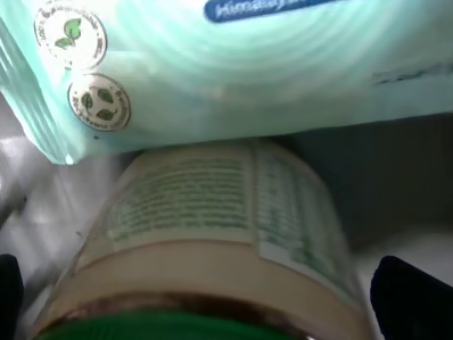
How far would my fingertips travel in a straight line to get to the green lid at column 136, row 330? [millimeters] around 49 mm
